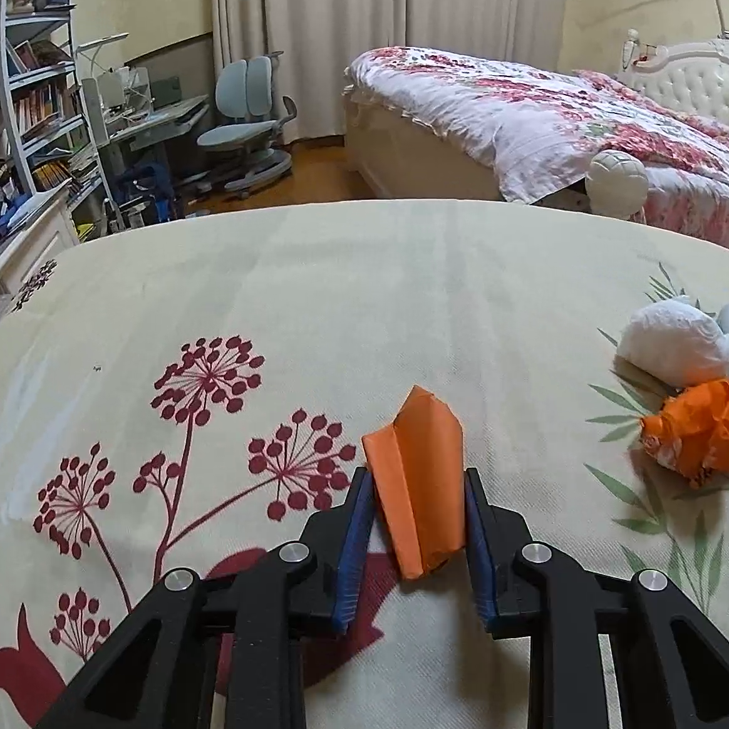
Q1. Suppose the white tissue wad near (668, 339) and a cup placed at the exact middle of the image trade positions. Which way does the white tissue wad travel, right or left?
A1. Left.

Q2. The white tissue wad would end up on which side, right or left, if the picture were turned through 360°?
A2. Right.

